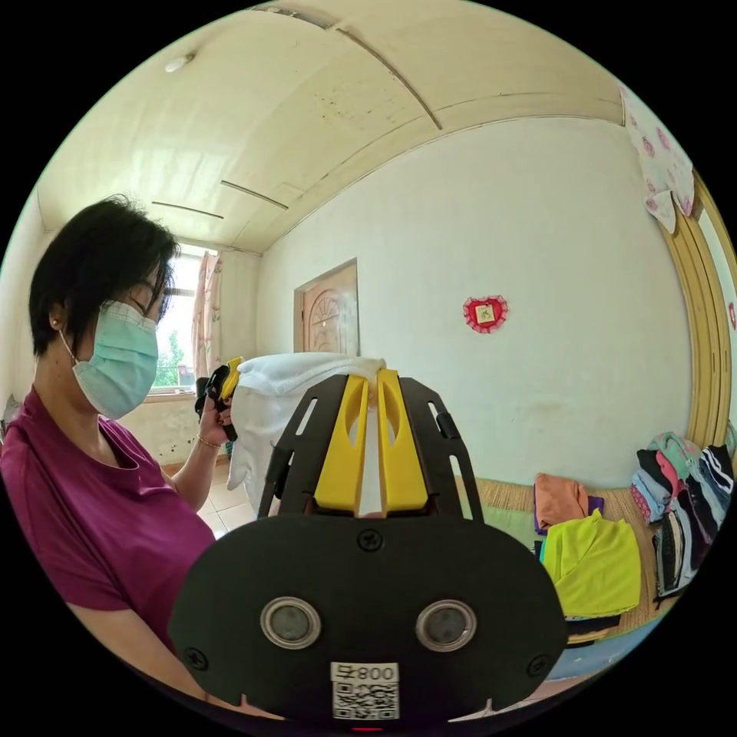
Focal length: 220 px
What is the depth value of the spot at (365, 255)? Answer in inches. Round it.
67 inches

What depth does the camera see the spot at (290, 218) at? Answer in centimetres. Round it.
221 centimetres

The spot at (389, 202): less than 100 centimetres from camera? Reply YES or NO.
NO

